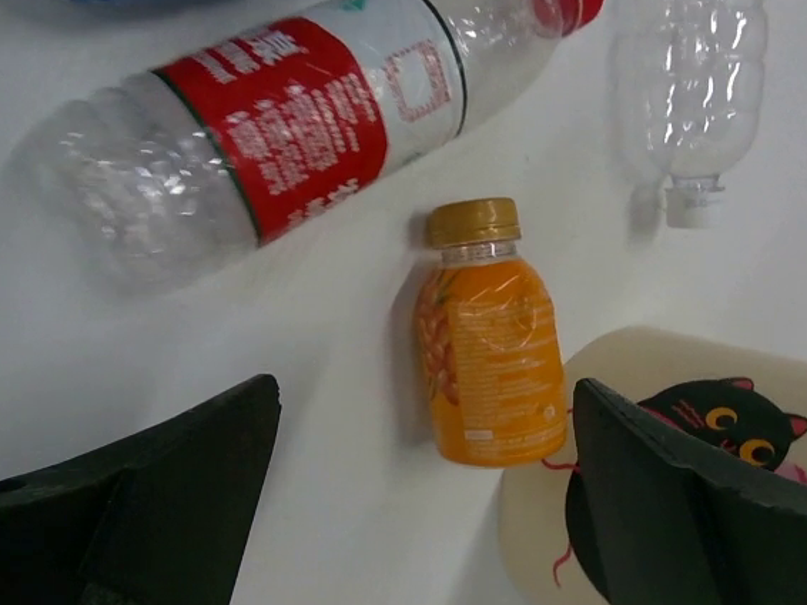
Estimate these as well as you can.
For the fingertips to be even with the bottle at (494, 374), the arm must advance fifty-three millimetres.
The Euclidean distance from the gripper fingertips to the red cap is one hundred ninety-six millimetres.
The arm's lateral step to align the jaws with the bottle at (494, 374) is twenty-six millimetres to the right.
